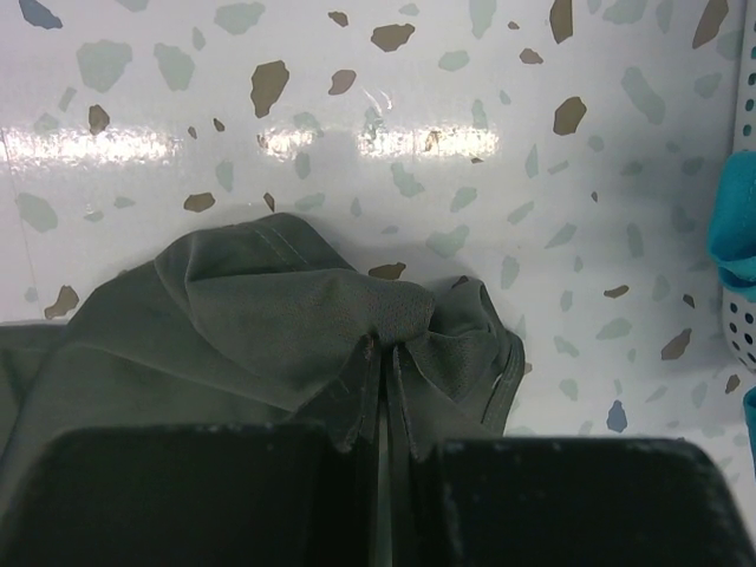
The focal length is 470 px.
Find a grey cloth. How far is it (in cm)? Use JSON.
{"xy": [229, 330], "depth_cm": 19.7}
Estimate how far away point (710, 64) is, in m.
0.223
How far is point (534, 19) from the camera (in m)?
0.208
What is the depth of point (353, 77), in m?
0.205
